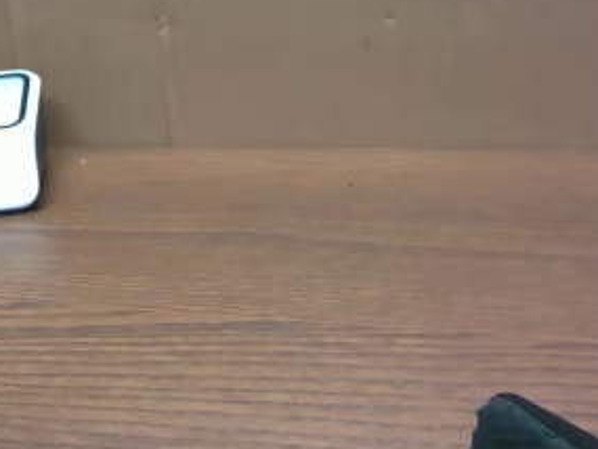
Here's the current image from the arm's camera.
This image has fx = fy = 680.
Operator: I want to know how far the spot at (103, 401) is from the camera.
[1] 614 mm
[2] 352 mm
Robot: [2]
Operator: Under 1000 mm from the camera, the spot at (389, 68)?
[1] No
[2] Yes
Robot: [2]
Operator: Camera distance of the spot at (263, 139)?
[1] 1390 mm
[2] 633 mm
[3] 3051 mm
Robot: [2]
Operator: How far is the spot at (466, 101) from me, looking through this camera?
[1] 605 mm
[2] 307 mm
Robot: [1]
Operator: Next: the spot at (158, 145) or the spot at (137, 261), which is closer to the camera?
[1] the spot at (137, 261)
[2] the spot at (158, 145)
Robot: [1]
